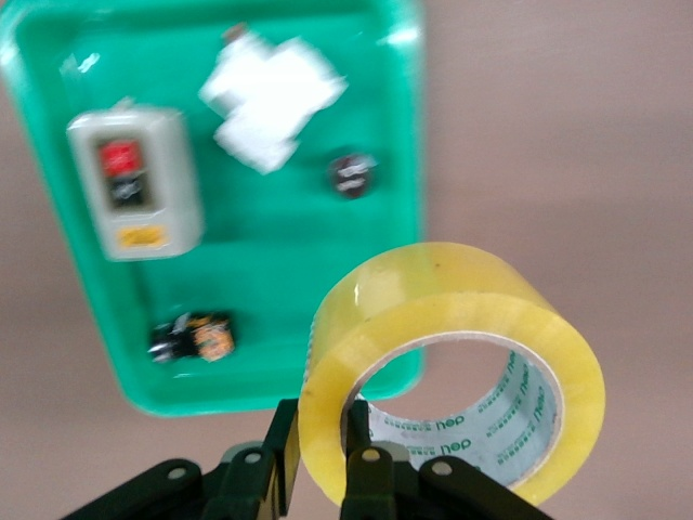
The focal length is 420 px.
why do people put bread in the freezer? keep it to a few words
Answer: to keep it fresh longer
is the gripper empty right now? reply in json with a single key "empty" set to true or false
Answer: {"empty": false}
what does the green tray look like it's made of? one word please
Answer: plastic
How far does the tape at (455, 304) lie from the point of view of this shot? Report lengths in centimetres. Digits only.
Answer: 12.5
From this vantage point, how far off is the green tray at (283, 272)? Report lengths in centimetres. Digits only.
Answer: 35.5
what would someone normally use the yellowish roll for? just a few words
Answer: sealing boxes and packages
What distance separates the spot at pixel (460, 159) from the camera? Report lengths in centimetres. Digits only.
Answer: 32.2
